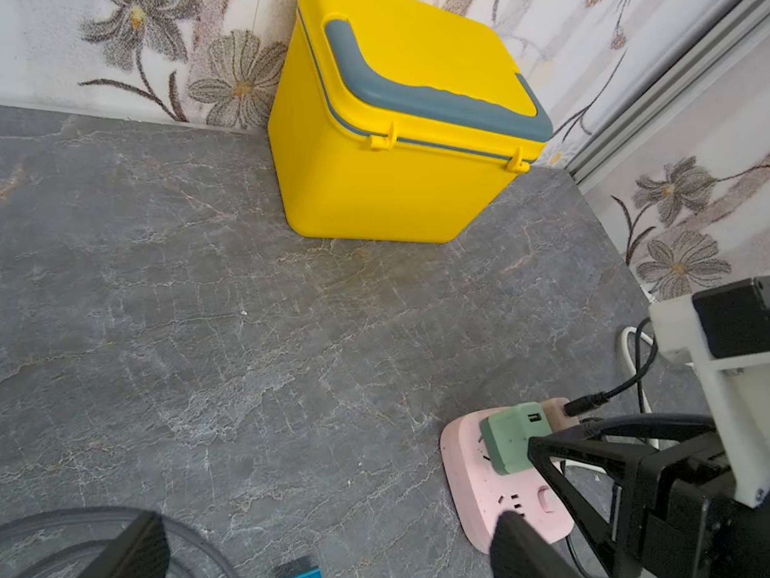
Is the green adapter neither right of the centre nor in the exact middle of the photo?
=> no
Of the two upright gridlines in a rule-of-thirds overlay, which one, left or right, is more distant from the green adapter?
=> left
